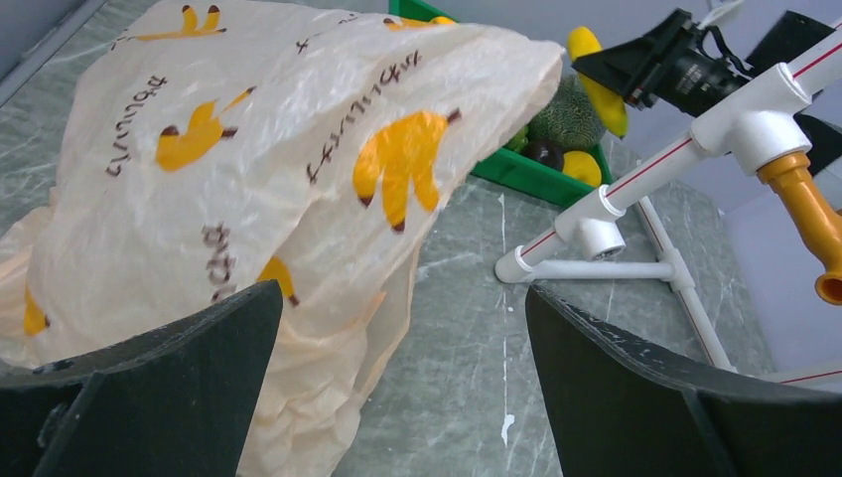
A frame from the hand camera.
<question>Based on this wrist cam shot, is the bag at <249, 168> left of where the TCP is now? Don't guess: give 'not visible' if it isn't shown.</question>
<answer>yes</answer>
